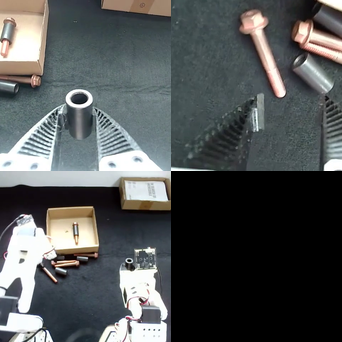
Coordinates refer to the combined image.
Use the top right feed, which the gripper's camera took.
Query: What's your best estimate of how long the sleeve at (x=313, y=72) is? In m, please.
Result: approx. 0.04 m
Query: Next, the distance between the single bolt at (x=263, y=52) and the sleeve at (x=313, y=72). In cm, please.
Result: approx. 4 cm
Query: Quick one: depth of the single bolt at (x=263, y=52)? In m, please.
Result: approx. 0.16 m
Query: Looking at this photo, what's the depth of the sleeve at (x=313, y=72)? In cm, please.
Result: approx. 17 cm
